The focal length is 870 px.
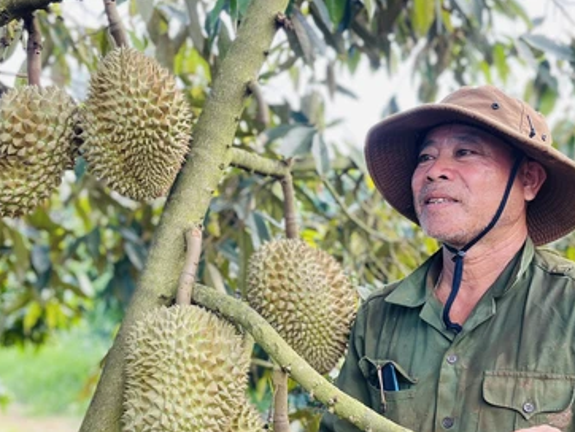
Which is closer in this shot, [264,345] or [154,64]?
[264,345]

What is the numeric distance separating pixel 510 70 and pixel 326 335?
221 centimetres

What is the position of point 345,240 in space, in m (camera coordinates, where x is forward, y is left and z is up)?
(2.59, -0.17, -0.07)

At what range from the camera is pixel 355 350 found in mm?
1829

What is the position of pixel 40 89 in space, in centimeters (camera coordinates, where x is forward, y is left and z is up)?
(149, 42, 22)

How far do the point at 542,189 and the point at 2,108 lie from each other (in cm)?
119

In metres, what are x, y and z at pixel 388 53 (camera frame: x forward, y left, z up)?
(2.84, -0.32, 0.52)

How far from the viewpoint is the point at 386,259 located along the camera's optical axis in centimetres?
280

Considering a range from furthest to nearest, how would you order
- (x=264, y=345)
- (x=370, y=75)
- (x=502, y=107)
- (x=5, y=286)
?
(x=5, y=286) → (x=370, y=75) → (x=502, y=107) → (x=264, y=345)

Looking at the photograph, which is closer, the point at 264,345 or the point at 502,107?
the point at 264,345

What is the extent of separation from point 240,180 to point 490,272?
1.23 meters

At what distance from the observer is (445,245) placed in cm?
185

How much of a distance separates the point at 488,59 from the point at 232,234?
3.42ft

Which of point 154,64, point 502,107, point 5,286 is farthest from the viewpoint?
point 5,286

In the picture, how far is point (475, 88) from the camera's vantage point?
1.86m

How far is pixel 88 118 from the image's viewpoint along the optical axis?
1.48 m

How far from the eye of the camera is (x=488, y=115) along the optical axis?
69.8 inches

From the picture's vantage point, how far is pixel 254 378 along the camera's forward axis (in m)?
2.89

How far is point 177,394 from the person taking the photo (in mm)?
1295

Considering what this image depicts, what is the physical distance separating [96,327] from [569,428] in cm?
1156

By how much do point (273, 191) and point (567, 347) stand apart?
3.58ft

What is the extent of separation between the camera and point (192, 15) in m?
2.25

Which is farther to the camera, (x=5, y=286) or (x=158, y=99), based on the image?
(x=5, y=286)
